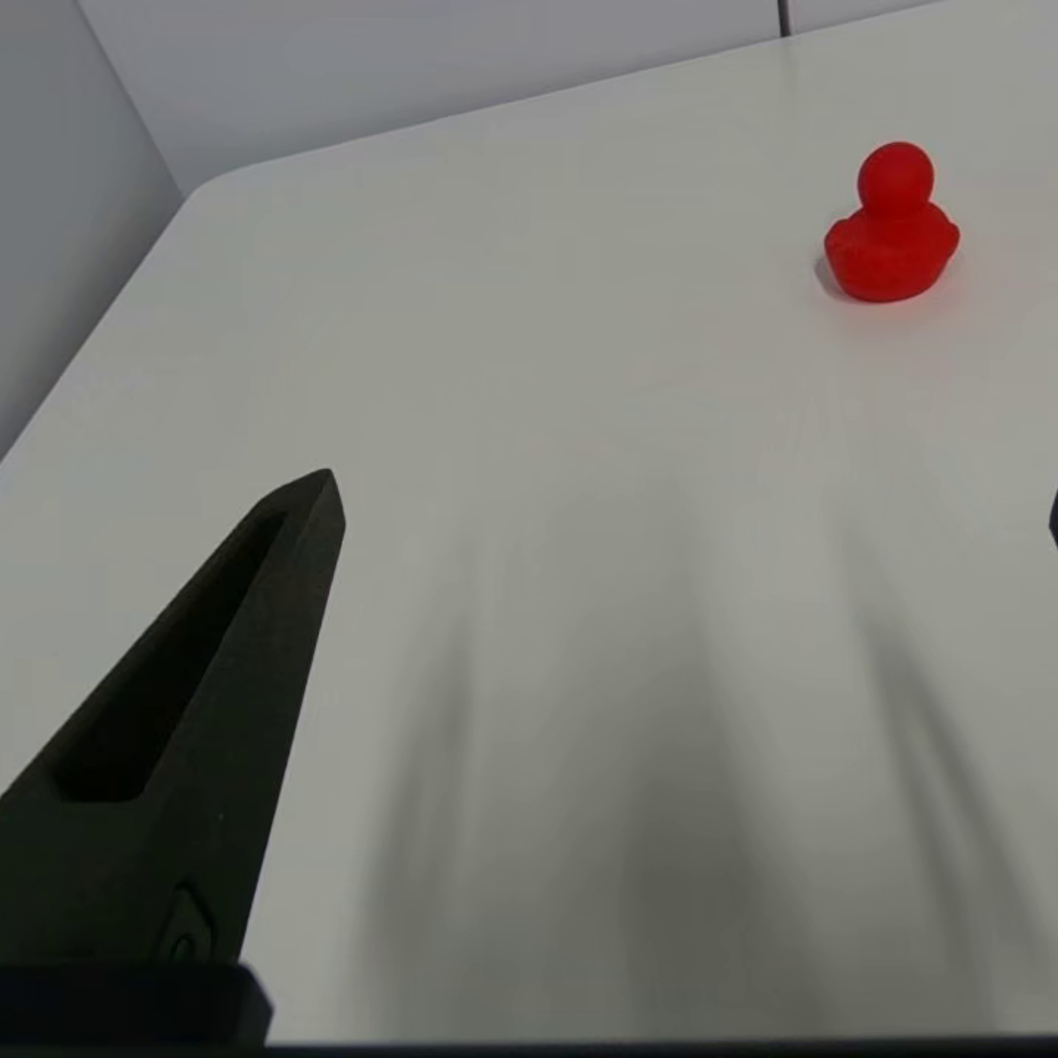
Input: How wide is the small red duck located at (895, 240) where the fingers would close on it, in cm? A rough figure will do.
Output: Roughly 3 centimeters
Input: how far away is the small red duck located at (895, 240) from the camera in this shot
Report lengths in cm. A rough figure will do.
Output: Roughly 31 centimeters
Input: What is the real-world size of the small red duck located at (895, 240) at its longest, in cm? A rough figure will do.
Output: Roughly 5 centimeters
